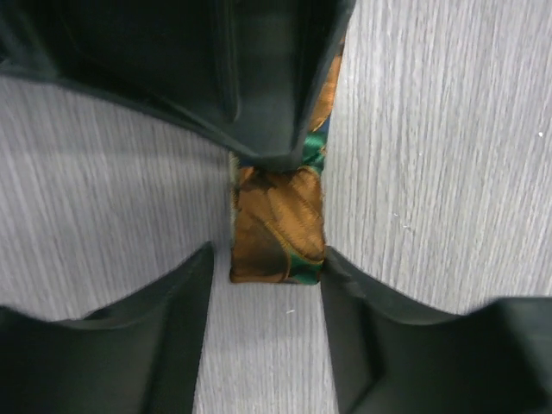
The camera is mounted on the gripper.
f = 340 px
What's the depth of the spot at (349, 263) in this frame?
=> Approximately 12.0 cm.
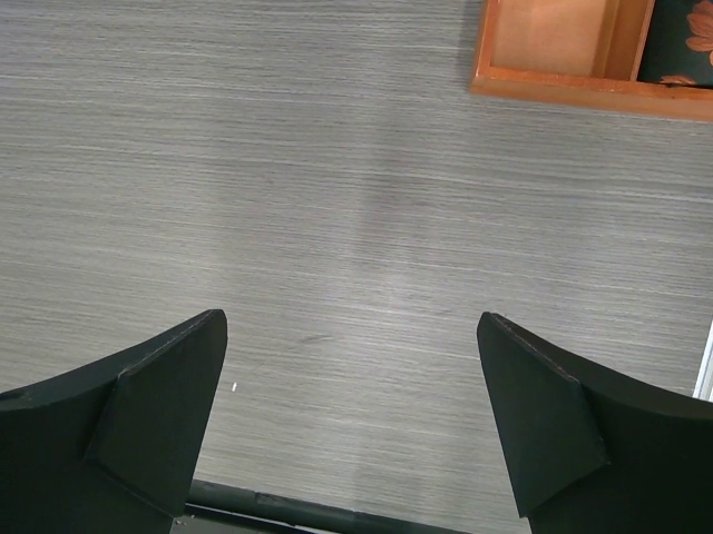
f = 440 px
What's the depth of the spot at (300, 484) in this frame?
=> Approximately 37.6 cm.
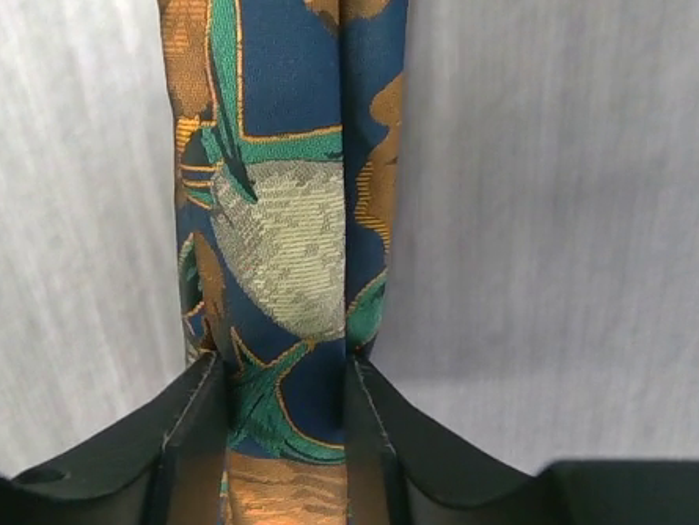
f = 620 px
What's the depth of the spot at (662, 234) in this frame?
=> Approximately 14.1 cm.
